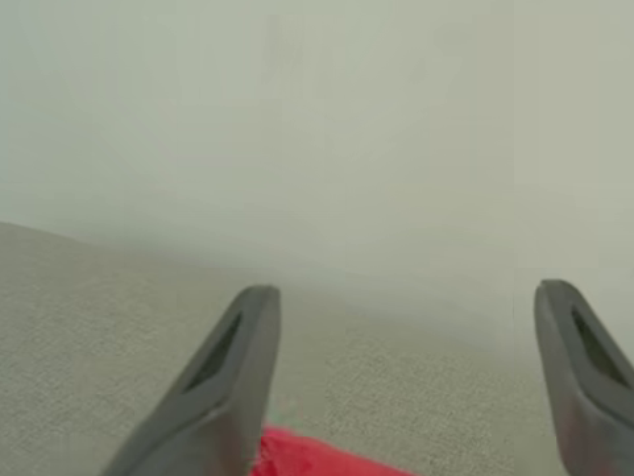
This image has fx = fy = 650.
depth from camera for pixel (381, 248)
52.1 cm
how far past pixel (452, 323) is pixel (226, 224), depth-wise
9.1 cm
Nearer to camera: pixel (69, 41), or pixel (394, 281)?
Pixel (394, 281)
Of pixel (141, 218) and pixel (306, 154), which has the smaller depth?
Pixel (306, 154)
